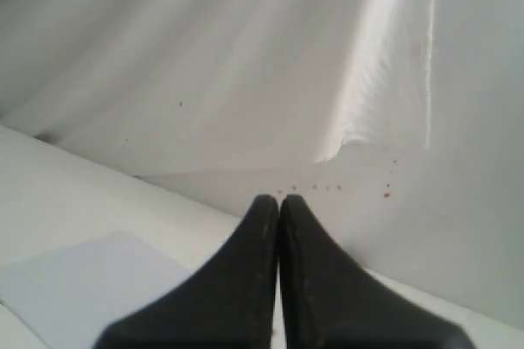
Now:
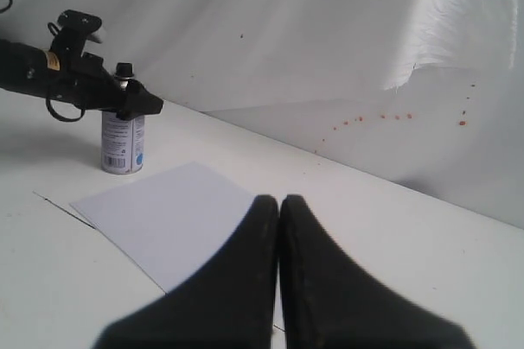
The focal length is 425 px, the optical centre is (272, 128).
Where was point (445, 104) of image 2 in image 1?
[371, 177]
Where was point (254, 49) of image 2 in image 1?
[192, 117]
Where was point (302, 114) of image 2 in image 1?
[237, 182]
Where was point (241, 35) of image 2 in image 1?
[180, 103]
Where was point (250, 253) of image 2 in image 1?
on the gripper
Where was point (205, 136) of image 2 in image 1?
[135, 202]
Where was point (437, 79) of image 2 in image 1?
[363, 154]
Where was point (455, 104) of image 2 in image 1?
[379, 178]
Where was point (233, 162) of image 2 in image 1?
[164, 231]
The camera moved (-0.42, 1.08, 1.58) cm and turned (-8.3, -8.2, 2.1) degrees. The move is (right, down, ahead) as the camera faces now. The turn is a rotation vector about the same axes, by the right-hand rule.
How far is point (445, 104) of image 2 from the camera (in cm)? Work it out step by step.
In image 1: (371, 177)
Lens distortion: small
Without the rotation = (371, 177) rotated by (8.3, 8.2, -2.1) degrees = (438, 111)
Disparity in x = 438 − 445 = -7 px, too small to triangulate
Estimated depth ≈ 66.5 cm
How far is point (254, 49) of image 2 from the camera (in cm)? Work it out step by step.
In image 1: (192, 117)
Lens distortion: small
Without the rotation = (192, 117) rotated by (8.3, 8.2, -2.1) degrees = (252, 57)
Disparity in y = 57 − 49 = 8 px, too small to triangulate
Estimated depth ≈ 77.8 cm
